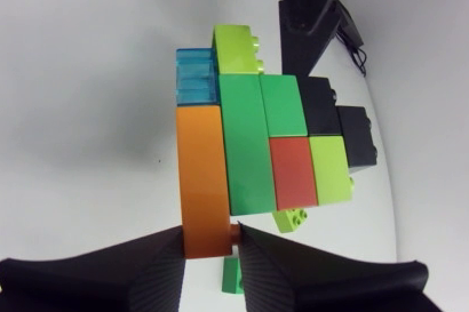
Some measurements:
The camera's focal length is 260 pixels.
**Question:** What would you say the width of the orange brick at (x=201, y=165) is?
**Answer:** roughly 1.9 centimeters

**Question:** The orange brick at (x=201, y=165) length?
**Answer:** around 6.2 centimeters

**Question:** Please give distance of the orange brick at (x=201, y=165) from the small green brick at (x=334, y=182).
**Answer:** The distance is about 5.9 centimeters.

